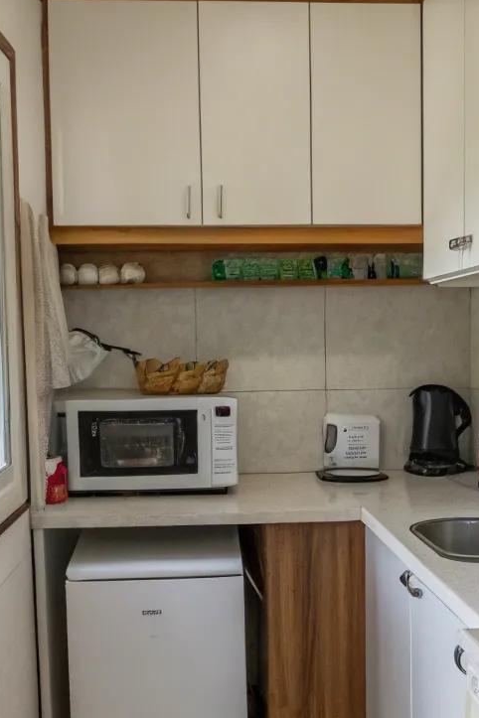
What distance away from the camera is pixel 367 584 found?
225 centimetres

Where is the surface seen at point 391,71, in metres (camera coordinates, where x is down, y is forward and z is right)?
(-0.85, 2.69, 0.46)

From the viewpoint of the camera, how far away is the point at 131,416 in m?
2.51

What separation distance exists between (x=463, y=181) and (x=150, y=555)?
49.9 inches

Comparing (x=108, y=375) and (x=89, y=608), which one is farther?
(x=108, y=375)

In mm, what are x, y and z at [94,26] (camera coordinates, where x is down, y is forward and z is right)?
(-944, 2638, -411)

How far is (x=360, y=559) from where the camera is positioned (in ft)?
7.49

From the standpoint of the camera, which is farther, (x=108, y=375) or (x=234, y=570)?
(x=108, y=375)

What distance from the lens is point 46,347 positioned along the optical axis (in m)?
2.41

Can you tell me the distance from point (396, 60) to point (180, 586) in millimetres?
1672

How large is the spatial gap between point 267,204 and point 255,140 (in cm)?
19

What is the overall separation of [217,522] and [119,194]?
3.37 ft

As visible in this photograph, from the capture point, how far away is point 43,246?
94.5 inches

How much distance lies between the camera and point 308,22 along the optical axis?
2.68 metres

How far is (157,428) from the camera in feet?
8.22

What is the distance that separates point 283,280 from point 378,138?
20.1 inches

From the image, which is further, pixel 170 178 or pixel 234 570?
pixel 170 178

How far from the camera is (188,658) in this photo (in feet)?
7.10

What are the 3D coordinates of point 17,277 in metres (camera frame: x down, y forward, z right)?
(-0.21, 2.34, -0.58)

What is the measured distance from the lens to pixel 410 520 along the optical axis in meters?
2.07

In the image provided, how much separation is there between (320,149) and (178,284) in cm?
60
